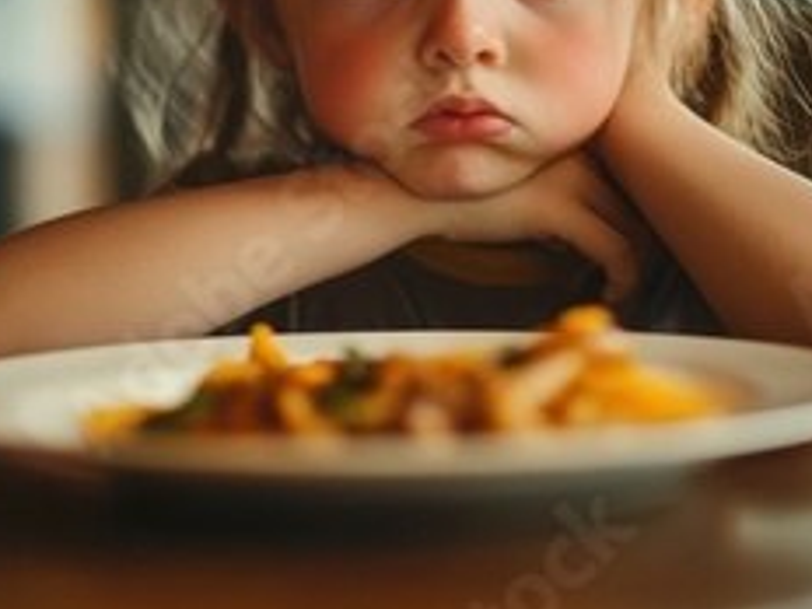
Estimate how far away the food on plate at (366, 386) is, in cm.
61.9
